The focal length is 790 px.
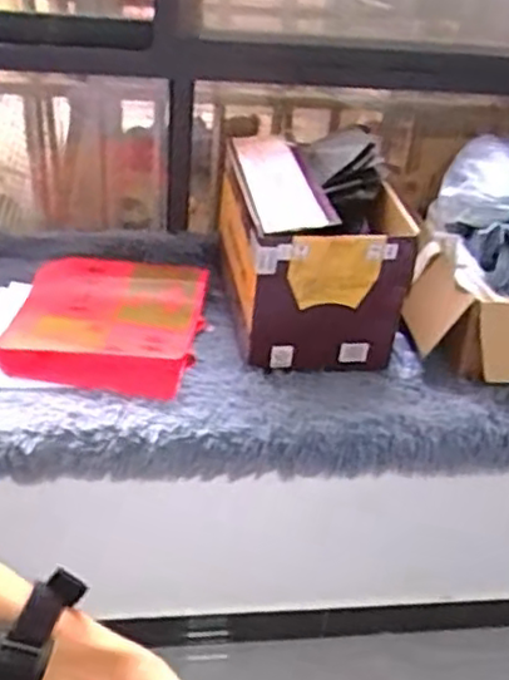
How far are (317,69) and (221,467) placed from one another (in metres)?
0.88

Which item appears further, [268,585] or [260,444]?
[268,585]

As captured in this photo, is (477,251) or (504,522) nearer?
(477,251)

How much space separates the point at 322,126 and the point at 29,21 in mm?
765

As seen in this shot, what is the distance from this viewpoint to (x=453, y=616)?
65.77 inches

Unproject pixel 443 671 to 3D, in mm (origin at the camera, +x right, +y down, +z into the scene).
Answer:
(397, 697, 1666)

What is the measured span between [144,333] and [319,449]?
39.0cm

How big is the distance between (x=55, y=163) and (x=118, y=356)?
1174mm

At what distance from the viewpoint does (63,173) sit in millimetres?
2367

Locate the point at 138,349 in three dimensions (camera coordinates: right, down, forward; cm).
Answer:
(-20.4, 1.6, 139.1)

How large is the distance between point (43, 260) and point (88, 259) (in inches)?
3.67

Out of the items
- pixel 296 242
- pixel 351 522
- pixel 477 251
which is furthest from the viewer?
pixel 351 522

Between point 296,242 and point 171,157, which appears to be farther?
point 171,157

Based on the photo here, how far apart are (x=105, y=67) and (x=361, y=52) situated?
1.681ft

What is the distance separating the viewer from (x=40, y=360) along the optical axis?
1.38 m

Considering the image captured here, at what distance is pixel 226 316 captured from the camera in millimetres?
1599

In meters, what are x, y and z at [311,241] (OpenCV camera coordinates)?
(0.093, -0.160, 1.283)

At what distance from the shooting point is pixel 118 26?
1473 millimetres

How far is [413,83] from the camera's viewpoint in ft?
5.37

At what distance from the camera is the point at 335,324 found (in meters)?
1.41

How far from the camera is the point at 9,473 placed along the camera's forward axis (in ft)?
4.16

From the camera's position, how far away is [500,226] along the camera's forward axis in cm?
140.9

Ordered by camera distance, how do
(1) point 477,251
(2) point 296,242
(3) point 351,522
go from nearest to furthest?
(2) point 296,242 < (1) point 477,251 < (3) point 351,522
